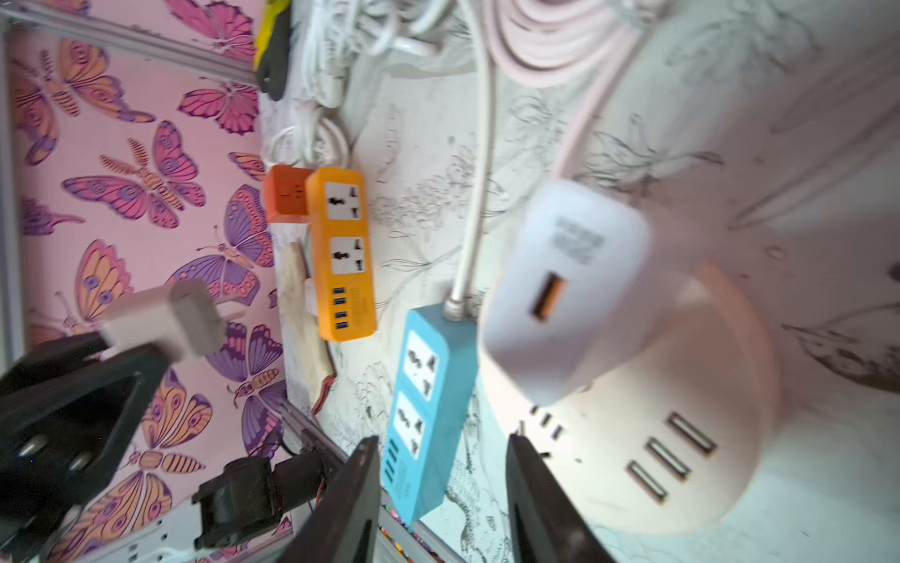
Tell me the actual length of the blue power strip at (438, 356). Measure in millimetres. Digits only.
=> 156
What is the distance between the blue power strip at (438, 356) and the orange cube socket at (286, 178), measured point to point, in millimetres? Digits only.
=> 333
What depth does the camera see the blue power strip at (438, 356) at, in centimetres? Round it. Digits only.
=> 20
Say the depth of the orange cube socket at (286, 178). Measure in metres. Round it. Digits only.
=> 0.41
